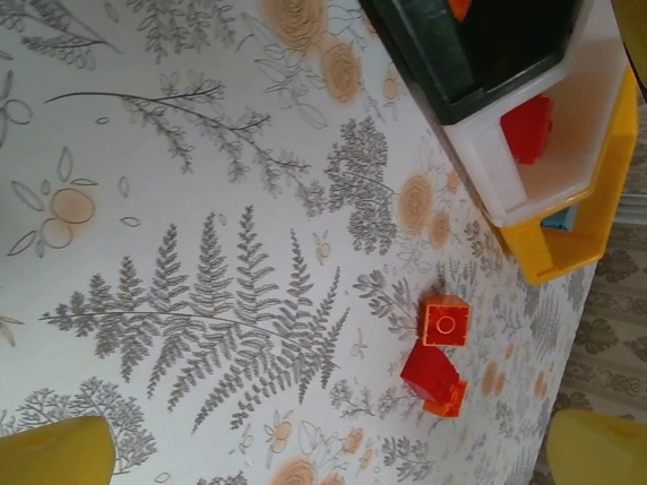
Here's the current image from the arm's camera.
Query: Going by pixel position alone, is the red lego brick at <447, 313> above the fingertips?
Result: Yes
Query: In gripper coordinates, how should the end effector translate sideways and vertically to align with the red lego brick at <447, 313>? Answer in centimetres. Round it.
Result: Right: 9 centimetres and down: 10 centimetres
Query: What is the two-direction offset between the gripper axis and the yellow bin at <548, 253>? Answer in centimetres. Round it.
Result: Right: 20 centimetres and down: 8 centimetres
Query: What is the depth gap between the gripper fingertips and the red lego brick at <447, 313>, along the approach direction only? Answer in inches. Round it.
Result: 8 inches
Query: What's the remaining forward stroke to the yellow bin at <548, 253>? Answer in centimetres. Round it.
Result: 29 centimetres
